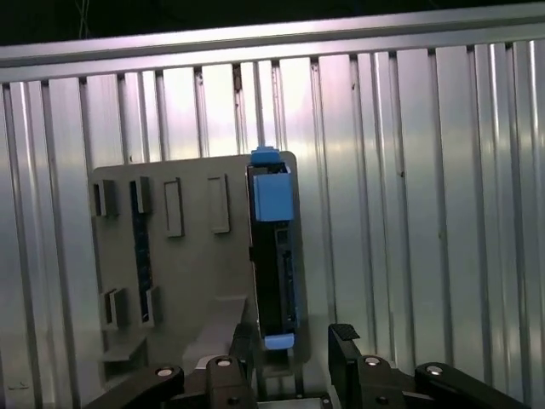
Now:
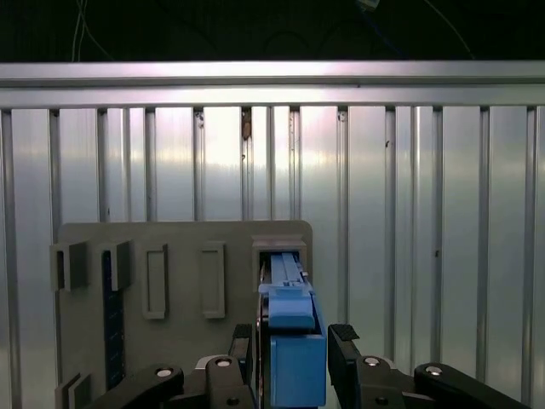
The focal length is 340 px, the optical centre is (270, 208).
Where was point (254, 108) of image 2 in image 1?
[242, 64]
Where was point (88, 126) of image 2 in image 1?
[110, 89]
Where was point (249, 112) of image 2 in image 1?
[238, 68]
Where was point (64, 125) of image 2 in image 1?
[91, 90]
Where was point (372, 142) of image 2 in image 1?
[340, 86]
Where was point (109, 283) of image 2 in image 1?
[136, 206]
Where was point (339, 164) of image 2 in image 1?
[315, 105]
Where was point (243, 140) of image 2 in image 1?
[236, 91]
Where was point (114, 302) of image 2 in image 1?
[140, 224]
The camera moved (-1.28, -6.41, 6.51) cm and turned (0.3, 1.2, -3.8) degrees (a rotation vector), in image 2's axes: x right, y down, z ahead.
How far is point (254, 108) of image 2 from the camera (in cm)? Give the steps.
Same point in image 1: (242, 64)
Lens distortion: small
Corrected for the turn = (242, 64) rotated by (-0.3, -1.2, 3.8) degrees = (244, 64)
Disparity in y = 64 - 108 = -44 px
Pixels from centre = 64 - 208 = -144 px
Depth = (focal length · move down - pixels from centre · move ahead) / disparity = (340 · (-6.41) - (-144) · 6.51) / (-44) = (-2179.4 - (-937.44)) / (-44) = -1241.96 / (-44) = 28.2 cm
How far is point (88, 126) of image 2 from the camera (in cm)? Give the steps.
Same point in image 1: (110, 89)
Lens distortion: small
Corrected for the turn = (110, 89) rotated by (-0.3, -1.2, 3.8) degrees = (110, 79)
Disparity in y = 79 - 126 = -47 px
Pixels from centre = 79 - 208 = -129 px
Depth = (focal length · move down - pixels from centre · move ahead) / disparity = (340 · (-6.41) - (-129) · 6.51) / (-47) = (-2179.4 - (-839.79)) / (-47) = -1339.61 / (-47) = 28.5 cm
